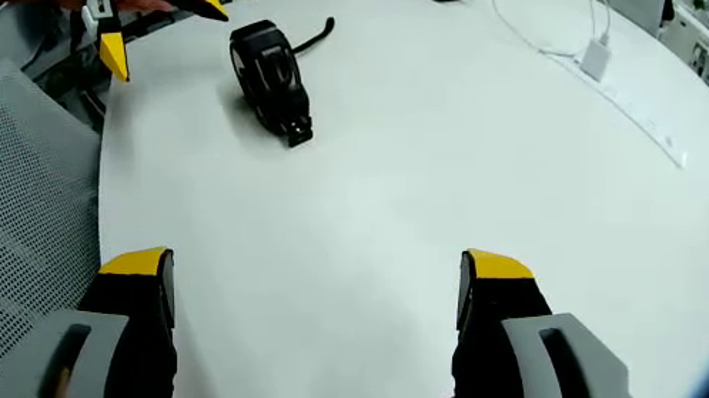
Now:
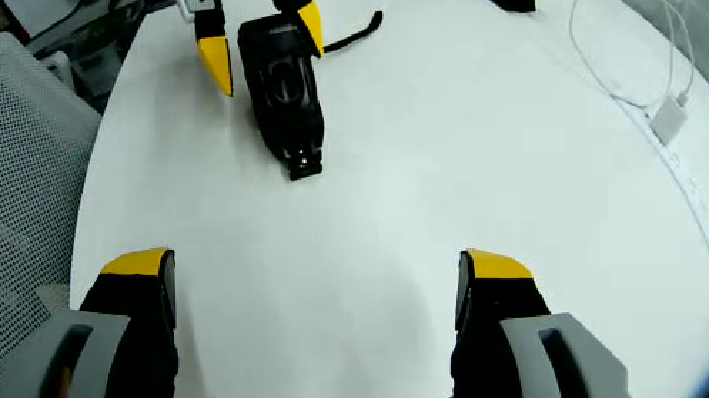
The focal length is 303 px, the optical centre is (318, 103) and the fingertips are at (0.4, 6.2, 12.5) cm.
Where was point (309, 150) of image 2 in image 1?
[300, 121]
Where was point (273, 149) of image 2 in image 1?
[270, 126]
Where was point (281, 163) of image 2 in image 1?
[279, 135]
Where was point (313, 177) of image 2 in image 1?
[306, 143]
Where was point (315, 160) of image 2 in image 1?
[307, 128]
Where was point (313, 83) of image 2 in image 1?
[296, 68]
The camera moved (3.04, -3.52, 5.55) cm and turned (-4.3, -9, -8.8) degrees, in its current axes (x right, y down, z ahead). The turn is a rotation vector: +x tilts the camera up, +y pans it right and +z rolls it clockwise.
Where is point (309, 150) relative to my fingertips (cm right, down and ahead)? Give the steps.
Match in image 1: (300, 121)
Lens distortion: small
With the camera's turn undone = (300, 121) rotated by (4.3, 9, 8.8) degrees = (347, 99)
Shift in y = 99 − 150 = -51 px
Pixels from centre = 99 − 103 = -4 px
Depth = (focal length × move down − pixels from centre × move ahead) / shift = (303 × (-3.52) − (-4) × 5.55) / (-51) = (-1066.56 − (-22.2)) / (-51) = -1044.36 / (-51) = 20.5 cm
Right of the camera = (x − centre x) × depth / focal length = (309 − 318) × 20.5 / 303 = -0.6 cm
Down from the camera = (y − centre y) × depth / focal length = (150 − 103) × 20.5 / 303 = 3.2 cm
Offset = (right, down, depth) − fingertips = (-0.6, 3.2, 20.5) − (0.4, 6.2, 12.5) = (-1.0, -3.0, 8.0) cm
If I closed now, would that point be between the fingertips? no
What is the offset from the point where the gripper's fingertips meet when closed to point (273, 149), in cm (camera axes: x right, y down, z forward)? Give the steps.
Match in image 1: (270, 126)
Lens distortion: small
With the camera's turn undone = (270, 126) rotated by (4.3, 9, 8.8) degrees = (317, 99)
Shift in y = 99 − 149 = -50 px
Pixels from centre = 99 − 103 = -4 px
Depth = (focal length × move down − pixels from centre × move ahead) / shift = (303 × (-3.52) − (-4) × 5.55) / (-50) = (-1066.56 − (-22.2)) / (-50) = -1044.36 / (-50) = 20.9 cm
Right of the camera = (x − centre x) × depth / focal length = (273 − 318) × 20.9 / 303 = -3.1 cm
Down from the camera = (y − centre y) × depth / focal length = (149 − 103) × 20.9 / 303 = 3.2 cm
Offset = (right, down, depth) − fingertips = (-3.1, 3.2, 20.9) − (0.4, 6.2, 12.5) = (-3.5, -3.0, 8.4) cm
If I closed now, would that point be between the fingertips? no
